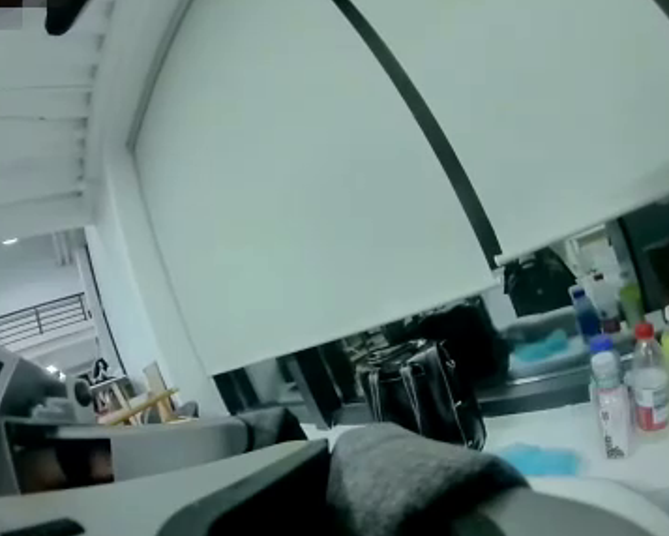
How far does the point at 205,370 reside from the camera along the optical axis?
5.244ft

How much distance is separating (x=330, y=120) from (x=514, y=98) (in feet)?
1.43

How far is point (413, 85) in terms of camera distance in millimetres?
563

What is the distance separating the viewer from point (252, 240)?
39.74 inches

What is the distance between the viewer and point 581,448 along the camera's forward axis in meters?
0.36

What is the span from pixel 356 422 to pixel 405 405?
481mm

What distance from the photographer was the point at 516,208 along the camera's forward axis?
0.48 m

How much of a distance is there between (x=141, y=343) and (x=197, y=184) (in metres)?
1.38

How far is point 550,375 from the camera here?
0.60 metres

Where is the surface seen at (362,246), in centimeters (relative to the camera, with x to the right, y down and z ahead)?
(7.1, -5.5, 71.3)

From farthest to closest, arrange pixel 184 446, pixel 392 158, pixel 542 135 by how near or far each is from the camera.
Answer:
pixel 392 158 > pixel 542 135 > pixel 184 446

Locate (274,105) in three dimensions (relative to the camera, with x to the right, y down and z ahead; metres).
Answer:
(-0.185, -0.508, 0.829)

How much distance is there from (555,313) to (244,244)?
121.0 cm

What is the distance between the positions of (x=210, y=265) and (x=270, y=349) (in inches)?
19.85

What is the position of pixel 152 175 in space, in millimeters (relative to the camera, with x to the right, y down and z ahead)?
(-1131, -607, 1591)

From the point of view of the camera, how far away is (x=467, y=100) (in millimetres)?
501

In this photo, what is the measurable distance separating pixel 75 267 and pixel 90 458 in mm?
8457

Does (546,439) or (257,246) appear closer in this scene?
(546,439)

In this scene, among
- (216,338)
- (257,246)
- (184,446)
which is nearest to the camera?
(184,446)

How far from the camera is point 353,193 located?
707 millimetres

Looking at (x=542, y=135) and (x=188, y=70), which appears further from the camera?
(x=188, y=70)

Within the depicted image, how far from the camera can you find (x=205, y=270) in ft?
4.28

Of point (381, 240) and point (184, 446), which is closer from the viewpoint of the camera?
point (184, 446)
